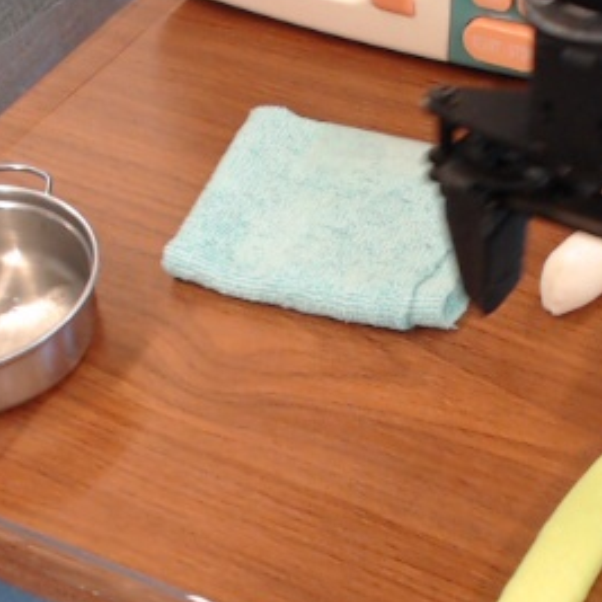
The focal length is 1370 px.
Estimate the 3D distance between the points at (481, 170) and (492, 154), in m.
0.007
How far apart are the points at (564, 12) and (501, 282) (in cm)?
10.8
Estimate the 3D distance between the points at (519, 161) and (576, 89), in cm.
5.0
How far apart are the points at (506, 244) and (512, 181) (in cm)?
2.9
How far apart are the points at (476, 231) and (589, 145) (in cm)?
5.0
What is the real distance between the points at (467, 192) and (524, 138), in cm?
2.4
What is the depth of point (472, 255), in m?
0.40
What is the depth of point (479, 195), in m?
0.38
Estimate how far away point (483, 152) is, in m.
0.39
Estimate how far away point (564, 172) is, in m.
0.36
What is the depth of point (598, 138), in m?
0.35
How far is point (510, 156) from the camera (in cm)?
39.5
